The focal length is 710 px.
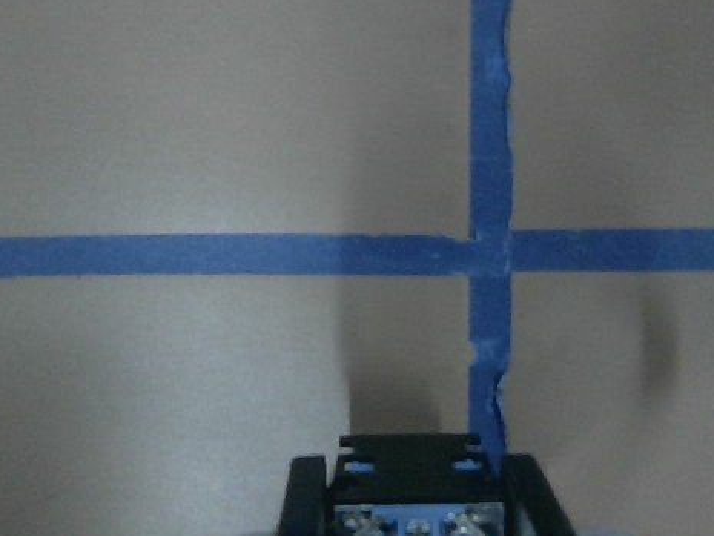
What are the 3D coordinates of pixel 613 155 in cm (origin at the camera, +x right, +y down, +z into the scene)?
(5.8, -2.5, 16.1)

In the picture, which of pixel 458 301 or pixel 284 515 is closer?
pixel 284 515

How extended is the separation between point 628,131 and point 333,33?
0.071 meters

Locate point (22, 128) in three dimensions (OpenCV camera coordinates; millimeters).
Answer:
(-82, -34, 174)

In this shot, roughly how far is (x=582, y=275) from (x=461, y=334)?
0.102 ft

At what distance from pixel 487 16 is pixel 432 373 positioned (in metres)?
0.084

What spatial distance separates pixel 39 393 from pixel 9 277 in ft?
0.100

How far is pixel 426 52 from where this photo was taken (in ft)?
0.532

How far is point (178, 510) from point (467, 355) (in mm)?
82

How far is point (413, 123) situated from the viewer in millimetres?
164

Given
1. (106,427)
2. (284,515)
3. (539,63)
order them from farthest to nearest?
1. (106,427)
2. (539,63)
3. (284,515)

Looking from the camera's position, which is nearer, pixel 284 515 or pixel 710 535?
pixel 284 515

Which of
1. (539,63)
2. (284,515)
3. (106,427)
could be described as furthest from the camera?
(106,427)

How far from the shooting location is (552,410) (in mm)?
169

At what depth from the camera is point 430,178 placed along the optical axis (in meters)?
0.166

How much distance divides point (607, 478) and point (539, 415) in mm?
22

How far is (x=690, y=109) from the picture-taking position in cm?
15.8

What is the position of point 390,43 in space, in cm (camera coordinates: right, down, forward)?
(0.8, -5.2, 16.3)

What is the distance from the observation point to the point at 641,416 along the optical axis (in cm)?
16.7

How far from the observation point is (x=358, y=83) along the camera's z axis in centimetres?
16.5

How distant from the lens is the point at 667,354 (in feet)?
0.541

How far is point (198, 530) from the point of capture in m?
0.181
